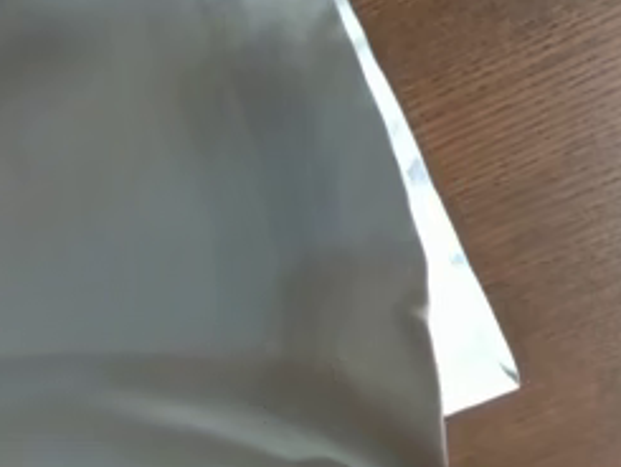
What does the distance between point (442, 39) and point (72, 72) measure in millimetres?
90

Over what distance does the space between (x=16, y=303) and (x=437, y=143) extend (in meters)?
0.12

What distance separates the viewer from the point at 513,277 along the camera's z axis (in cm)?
23.0

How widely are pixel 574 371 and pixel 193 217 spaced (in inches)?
4.81

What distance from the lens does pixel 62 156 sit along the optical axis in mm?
217

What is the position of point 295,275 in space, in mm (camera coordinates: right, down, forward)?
(-3, 11, 220)

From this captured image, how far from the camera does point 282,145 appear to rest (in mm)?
209

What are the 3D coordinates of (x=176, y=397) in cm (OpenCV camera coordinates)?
(-3.7, 4.6, 23.8)

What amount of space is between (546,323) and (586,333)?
0.01 metres

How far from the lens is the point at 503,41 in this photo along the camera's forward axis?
19.8cm

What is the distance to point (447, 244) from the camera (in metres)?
0.23

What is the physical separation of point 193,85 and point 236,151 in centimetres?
1.9

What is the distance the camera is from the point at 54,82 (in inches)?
8.21

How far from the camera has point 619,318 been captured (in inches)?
9.20

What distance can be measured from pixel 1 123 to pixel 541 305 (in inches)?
5.98

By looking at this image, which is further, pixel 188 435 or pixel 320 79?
pixel 188 435

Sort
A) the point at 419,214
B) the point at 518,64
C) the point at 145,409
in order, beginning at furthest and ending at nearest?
the point at 145,409, the point at 419,214, the point at 518,64

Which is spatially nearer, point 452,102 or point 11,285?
point 452,102

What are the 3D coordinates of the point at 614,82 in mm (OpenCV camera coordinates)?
(77, -38, 200)

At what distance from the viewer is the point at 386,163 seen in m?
0.21

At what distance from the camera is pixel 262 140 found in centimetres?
21.0

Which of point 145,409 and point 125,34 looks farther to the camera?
point 145,409

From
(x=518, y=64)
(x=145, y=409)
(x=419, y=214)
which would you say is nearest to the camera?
(x=518, y=64)
